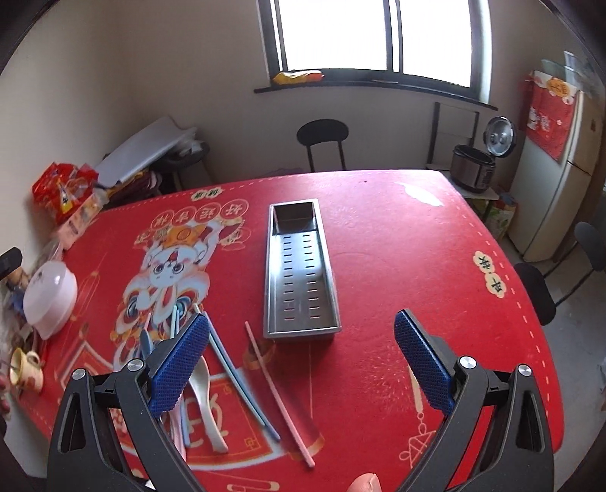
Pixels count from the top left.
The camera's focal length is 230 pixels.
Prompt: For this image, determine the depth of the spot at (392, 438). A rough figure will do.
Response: It's roughly 20 cm from the lens.

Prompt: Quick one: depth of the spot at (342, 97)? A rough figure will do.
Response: It's about 105 cm away.

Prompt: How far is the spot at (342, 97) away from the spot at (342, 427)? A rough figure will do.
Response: My estimate is 134 cm.

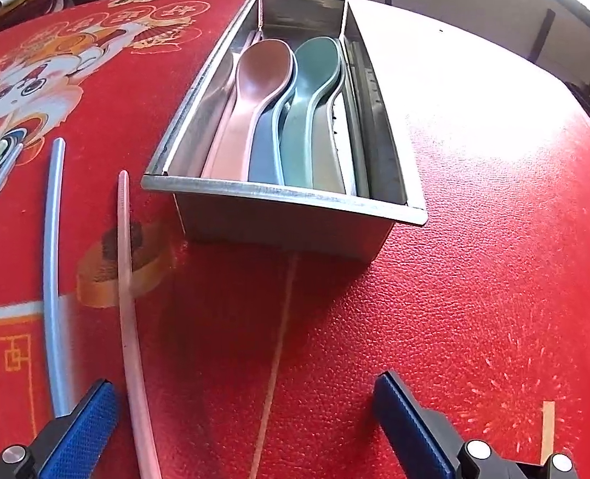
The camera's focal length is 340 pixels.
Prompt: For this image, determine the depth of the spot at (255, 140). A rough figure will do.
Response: It's roughly 15 cm from the lens.

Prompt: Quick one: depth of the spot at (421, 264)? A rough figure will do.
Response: It's about 15 cm away.

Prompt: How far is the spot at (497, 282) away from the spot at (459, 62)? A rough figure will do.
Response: My estimate is 29 cm.

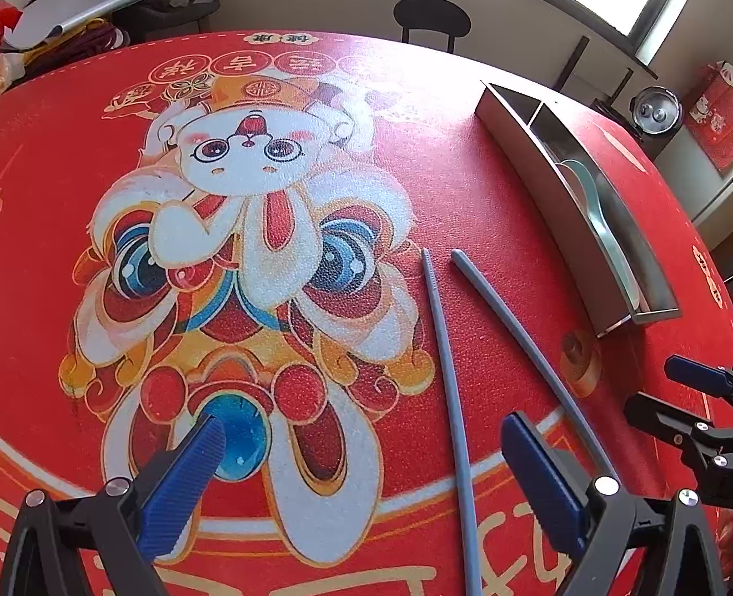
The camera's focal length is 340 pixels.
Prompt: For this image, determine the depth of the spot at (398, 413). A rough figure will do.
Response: It's roughly 15 cm from the lens.

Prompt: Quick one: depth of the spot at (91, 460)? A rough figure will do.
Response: It's about 11 cm away.

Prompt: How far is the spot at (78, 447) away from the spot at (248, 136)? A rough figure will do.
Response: My estimate is 23 cm.

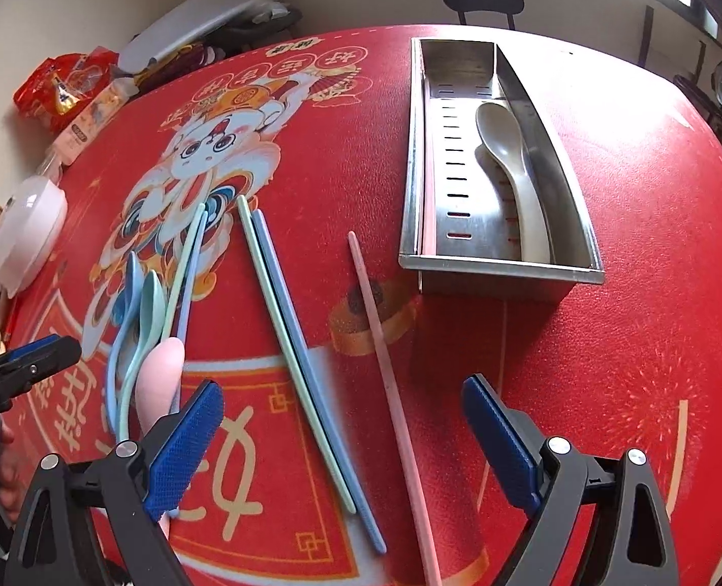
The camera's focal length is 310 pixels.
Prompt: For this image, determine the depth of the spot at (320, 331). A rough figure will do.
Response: It's roughly 17 cm from the lens.

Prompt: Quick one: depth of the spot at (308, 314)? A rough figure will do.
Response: It's about 18 cm away.

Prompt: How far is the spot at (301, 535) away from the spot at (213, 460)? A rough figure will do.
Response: My estimate is 7 cm.

